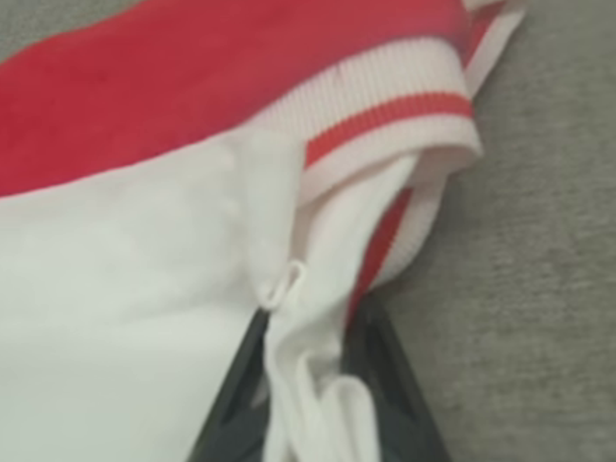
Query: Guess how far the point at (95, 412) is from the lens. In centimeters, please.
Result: 9.3 centimeters
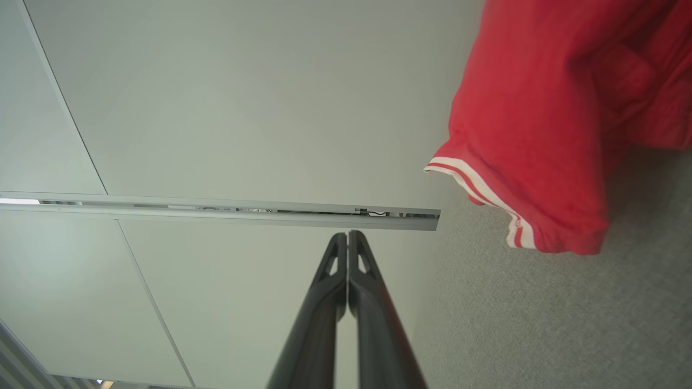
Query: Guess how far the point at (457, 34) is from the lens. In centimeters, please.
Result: 55.7 centimeters
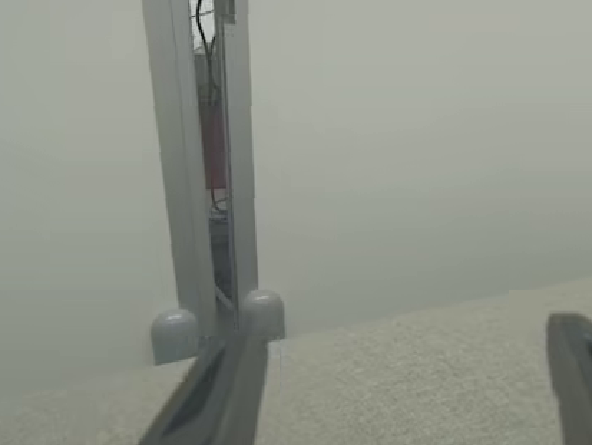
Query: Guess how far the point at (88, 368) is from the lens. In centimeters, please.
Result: 60.9 centimeters
